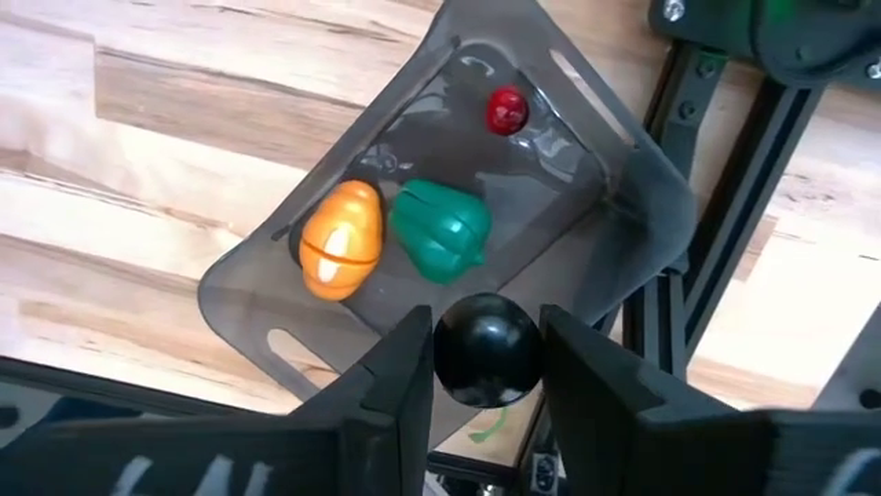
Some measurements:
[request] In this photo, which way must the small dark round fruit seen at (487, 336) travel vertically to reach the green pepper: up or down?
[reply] up
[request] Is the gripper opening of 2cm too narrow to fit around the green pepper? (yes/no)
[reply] yes
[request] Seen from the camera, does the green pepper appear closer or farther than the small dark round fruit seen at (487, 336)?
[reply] farther
